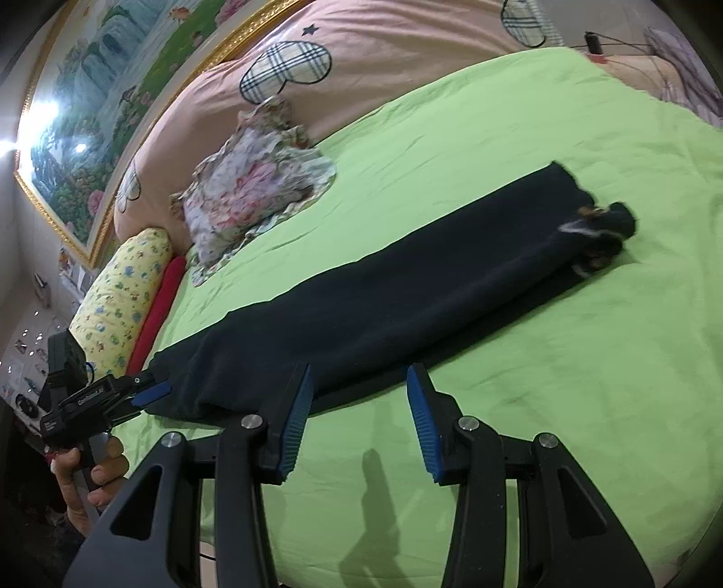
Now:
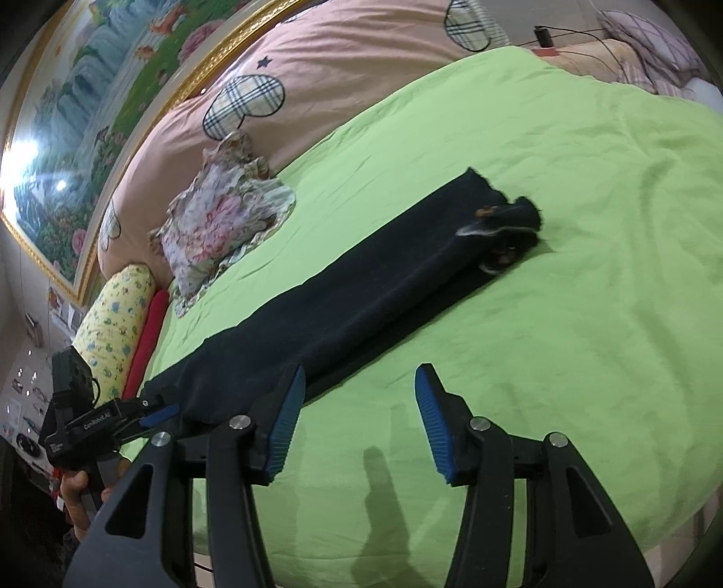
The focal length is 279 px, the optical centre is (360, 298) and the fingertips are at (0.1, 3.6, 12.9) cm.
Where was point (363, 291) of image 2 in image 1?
[439, 276]
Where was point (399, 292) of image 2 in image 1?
[494, 283]
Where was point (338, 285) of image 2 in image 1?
[407, 267]
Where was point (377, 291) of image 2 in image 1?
[458, 278]
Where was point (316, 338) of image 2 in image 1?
[378, 325]
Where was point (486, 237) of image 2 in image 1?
[589, 237]
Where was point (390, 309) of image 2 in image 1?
[483, 300]
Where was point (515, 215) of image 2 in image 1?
[618, 221]
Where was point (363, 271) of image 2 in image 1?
[440, 254]
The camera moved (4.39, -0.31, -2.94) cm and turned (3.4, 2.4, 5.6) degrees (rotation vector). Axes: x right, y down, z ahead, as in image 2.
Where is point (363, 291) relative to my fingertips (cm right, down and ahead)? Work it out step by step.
Match in image 1: (439, 276)
Lens distortion: small
Without the rotation = (439, 276) rotated by (-3.4, -2.4, -5.6) degrees = (425, 286)
Disparity in x = 425 - 363 = 62 px
Pixels from centre = 425 - 360 = 65 px
Depth = (focal length * move right - pixels from centre * move ahead) / disparity = (279 * 4.39 - 65 * (-2.94)) / 62 = (1224.81 - (-191.1)) / 62 = 1415.91 / 62 = 22.8 cm
Right of the camera = (x - centre x) * depth / focal length = (363 - 360) * 22.8 / 279 = 0.2 cm
Down from the camera = (y - centre y) * depth / focal length = (291 - 298) * 22.8 / 279 = -0.6 cm
From the fingertips = (right, down, depth) - fingertips = (0.2, -0.6, 22.8) - (0.1, 3.6, 12.9) = (0.1, -4.2, 9.9) cm
Between the fingers? no
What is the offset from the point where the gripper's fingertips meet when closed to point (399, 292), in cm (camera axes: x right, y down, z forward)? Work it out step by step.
Match in image 1: (494, 283)
Lens distortion: too large to triangulate
Estimated depth ~ 17.5 cm
Right of the camera = (x - centre x) * depth / focal length = (399 - 360) * 17.5 / 279 = 2.4 cm
Down from the camera = (y - centre y) * depth / focal length = (292 - 298) * 17.5 / 279 = -0.4 cm
From the fingertips = (right, down, depth) - fingertips = (2.4, -0.4, 17.5) - (0.1, 3.6, 12.9) = (2.3, -4.0, 4.6) cm
Between the fingers? no
